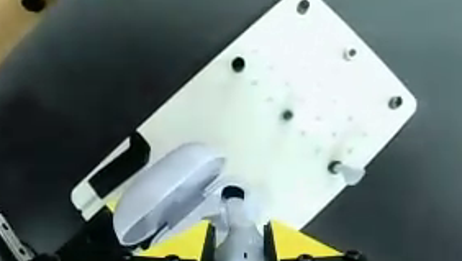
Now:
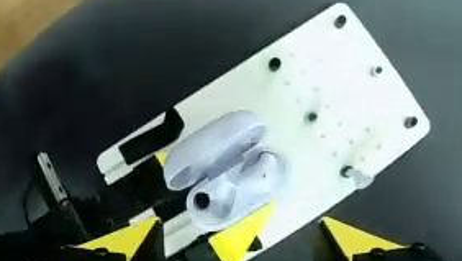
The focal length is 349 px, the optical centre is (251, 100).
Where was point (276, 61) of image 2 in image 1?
[239, 61]
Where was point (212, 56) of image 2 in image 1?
[171, 67]
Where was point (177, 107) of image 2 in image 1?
[141, 129]
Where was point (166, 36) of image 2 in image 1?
[120, 54]
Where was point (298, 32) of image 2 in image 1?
[259, 25]
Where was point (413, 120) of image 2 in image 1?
[398, 100]
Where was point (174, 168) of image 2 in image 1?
[127, 220]
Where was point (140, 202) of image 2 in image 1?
[101, 257]
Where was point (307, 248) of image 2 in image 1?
hidden
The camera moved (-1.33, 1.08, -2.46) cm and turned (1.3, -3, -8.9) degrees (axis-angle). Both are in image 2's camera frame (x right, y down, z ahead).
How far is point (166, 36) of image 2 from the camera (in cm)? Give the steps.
Same point in image 1: (120, 54)
Lens distortion: too large to triangulate
Depth by eye ≈ 34.8 cm
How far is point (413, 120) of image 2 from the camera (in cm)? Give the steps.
Same point in image 1: (398, 100)
Lens distortion: too large to triangulate
Depth by eye ≈ 31.3 cm
